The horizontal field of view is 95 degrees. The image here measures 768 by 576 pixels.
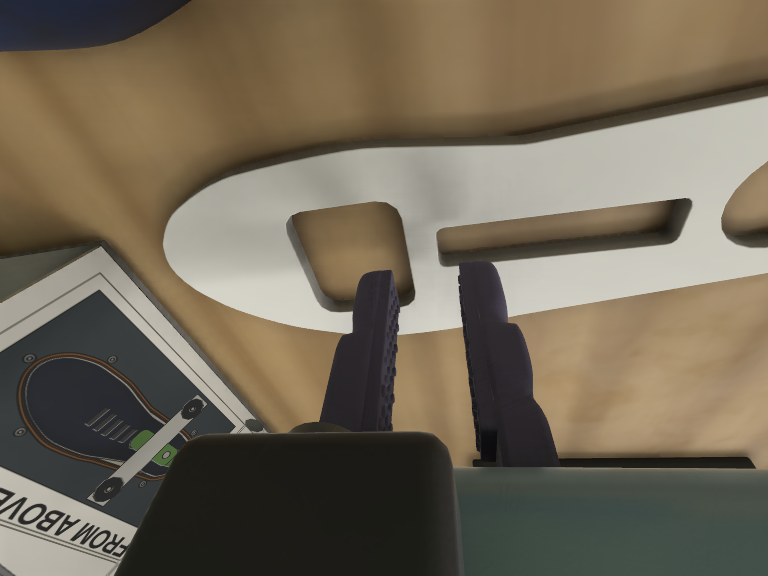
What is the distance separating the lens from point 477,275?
10.3 centimetres

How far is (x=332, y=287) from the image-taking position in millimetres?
159

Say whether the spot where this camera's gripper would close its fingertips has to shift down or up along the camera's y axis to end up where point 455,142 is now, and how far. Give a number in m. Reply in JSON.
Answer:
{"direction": "up", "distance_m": 0.044}

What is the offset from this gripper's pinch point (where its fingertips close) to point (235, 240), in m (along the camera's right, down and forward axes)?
(-0.063, -0.018, 0.017)

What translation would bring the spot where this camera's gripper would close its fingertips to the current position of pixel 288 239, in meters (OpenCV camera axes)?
(-0.041, -0.018, 0.015)

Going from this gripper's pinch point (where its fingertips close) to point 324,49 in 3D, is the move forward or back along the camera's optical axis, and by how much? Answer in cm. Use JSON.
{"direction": "back", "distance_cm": 2.1}

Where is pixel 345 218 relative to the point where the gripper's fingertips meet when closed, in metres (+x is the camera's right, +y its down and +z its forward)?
(-0.020, -0.026, 0.016)

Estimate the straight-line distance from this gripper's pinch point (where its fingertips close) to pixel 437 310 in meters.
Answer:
0.04

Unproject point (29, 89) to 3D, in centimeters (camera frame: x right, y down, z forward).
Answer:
(-11.4, -6.4, 11.2)

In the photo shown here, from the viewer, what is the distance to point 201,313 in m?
0.18

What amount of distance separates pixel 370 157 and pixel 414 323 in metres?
0.08

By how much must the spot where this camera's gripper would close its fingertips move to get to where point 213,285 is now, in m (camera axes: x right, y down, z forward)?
(-0.080, -0.001, 0.034)

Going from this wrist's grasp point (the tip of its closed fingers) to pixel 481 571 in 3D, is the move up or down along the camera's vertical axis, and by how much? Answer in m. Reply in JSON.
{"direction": "down", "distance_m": 0.035}

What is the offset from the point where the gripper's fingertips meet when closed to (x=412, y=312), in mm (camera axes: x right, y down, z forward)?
(8, 11, 36)

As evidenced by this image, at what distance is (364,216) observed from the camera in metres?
0.13

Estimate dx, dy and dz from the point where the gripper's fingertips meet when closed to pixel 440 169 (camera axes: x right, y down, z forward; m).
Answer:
(0.013, -0.037, -0.008)

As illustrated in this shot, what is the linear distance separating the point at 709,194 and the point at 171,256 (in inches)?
7.61

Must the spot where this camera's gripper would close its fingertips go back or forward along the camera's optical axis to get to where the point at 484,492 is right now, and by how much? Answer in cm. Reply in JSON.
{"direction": "back", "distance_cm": 7.0}

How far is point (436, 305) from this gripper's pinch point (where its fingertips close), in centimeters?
3.7
